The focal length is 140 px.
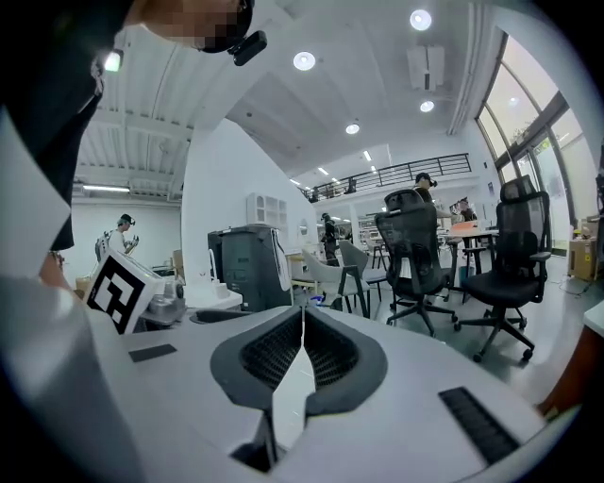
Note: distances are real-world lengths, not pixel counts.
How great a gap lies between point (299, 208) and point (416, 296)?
385.6 cm

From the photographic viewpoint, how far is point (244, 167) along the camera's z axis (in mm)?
2814

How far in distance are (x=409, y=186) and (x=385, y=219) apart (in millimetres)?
4635

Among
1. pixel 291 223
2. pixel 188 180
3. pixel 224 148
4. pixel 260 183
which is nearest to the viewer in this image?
pixel 188 180

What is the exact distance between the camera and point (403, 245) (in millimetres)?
983

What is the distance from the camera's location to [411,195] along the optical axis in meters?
0.838

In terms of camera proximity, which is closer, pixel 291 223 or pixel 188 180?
pixel 188 180

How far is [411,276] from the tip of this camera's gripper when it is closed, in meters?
1.130

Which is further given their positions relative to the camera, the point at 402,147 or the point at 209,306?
the point at 402,147

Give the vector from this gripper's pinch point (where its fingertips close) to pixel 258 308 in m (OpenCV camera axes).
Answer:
(-0.440, 0.639, 1.180)

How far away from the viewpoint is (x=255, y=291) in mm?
1307

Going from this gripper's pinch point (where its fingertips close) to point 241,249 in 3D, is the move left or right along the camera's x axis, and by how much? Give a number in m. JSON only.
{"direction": "left", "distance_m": 0.621}

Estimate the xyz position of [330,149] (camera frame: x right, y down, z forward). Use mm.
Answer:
(1242, -4094, 5913)

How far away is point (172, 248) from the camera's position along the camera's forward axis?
3.170 metres

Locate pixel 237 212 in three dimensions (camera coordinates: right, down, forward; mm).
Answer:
(-1274, -495, 2583)

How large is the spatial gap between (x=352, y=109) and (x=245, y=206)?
199.65 inches

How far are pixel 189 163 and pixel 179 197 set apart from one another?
293.7cm

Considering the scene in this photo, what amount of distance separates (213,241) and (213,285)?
917 millimetres

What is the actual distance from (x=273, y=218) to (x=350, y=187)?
14.156 feet

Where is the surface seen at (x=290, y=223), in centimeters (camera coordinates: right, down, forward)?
(-36.8, -41.9, 386.2)

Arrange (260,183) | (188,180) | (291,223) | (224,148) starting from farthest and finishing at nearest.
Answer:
(291,223) → (260,183) → (224,148) → (188,180)

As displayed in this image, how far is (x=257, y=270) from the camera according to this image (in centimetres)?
134.5

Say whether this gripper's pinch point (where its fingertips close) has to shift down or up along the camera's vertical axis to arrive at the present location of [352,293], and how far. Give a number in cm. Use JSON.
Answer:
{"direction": "down", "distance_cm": 35.9}

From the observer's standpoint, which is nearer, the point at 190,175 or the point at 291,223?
the point at 190,175

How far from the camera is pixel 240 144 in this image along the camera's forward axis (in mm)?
2767

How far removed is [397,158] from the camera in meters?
4.769

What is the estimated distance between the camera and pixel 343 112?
4136mm
